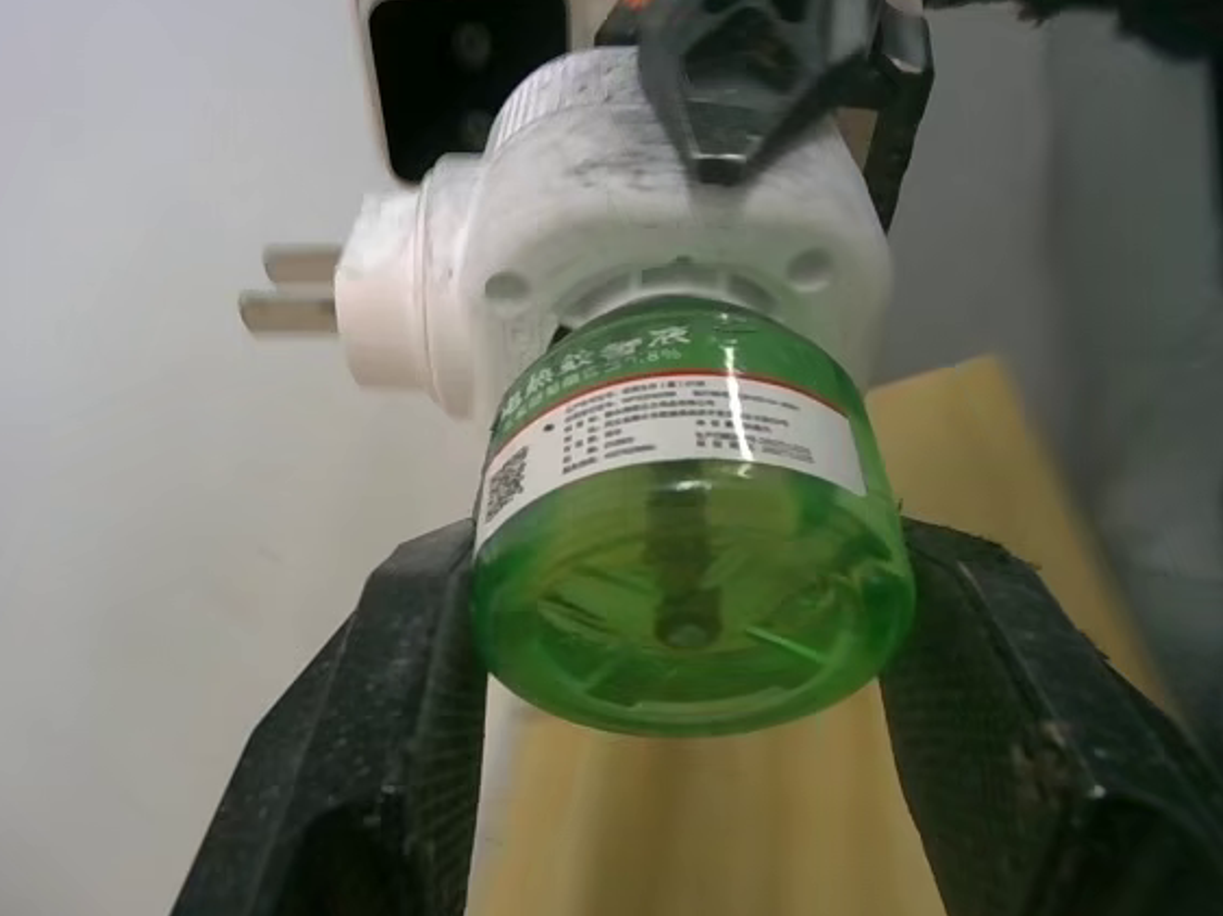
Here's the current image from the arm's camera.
1. Could you estimate how far the green liquid bottle seen at (690,571) is from the camera, in cm? A rough figure will do.
7
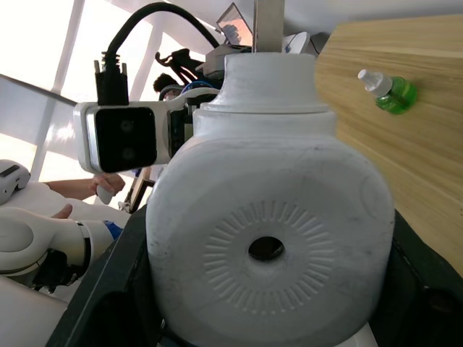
2. Could you estimate how far the white cap seen at (378,83) is from the camera, in cm? A rough figure will do.
33
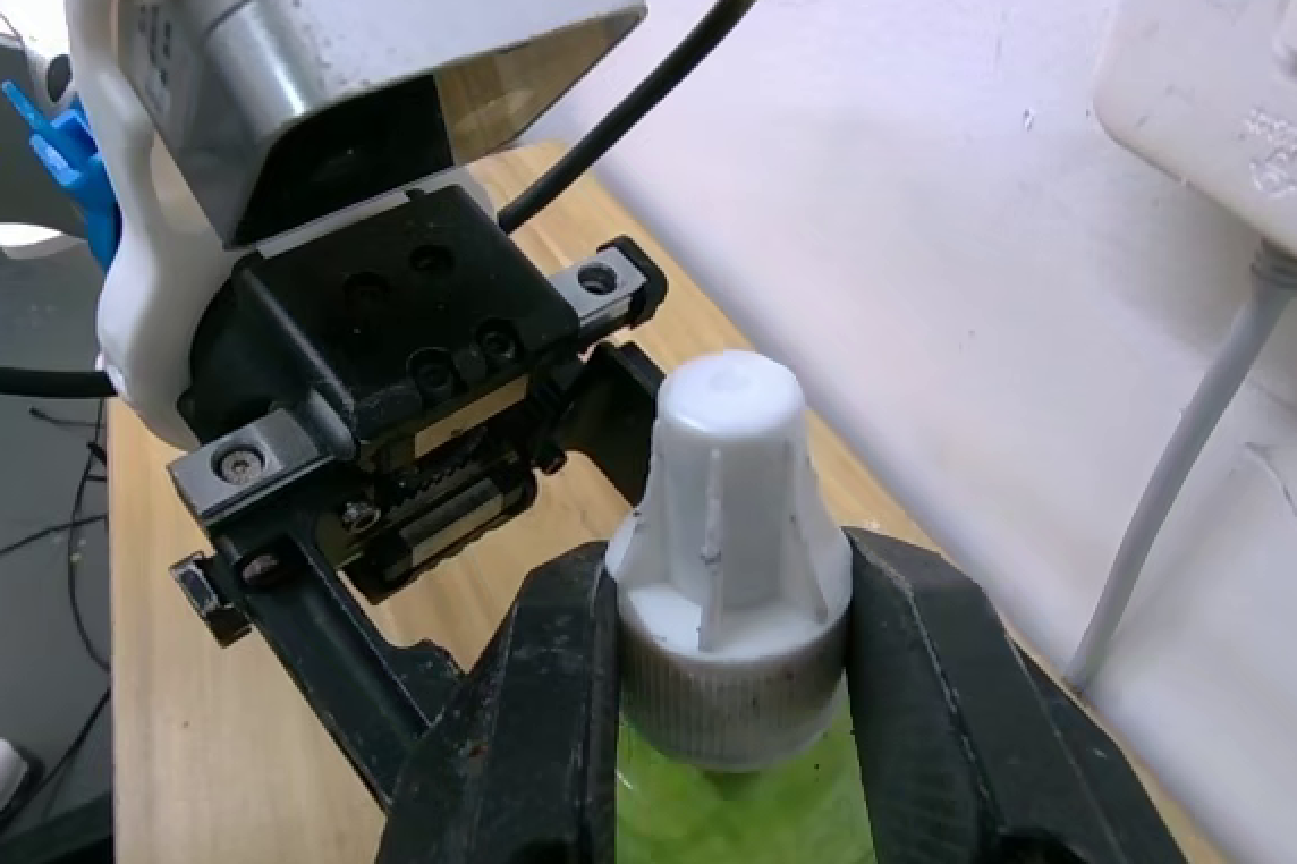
3. Could you estimate how far the white cap seen at (728,563) is from the camera, in cm? A rough figure will do.
8
